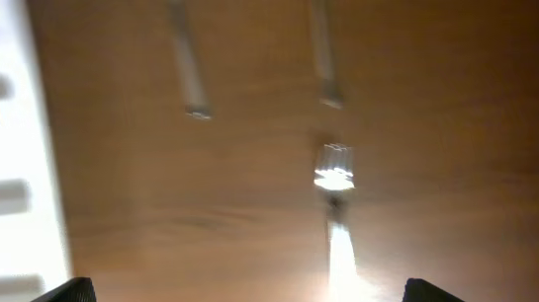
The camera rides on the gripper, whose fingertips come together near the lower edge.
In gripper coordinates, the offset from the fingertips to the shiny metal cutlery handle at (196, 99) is 5.1 centimetres left, 0.8 centimetres up and 25.6 centimetres forward.
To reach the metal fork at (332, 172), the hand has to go right.
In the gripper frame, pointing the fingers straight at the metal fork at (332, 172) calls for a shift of 8.9 centimetres right and 6.3 centimetres down.
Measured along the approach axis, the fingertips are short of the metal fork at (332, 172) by 23.4 centimetres.
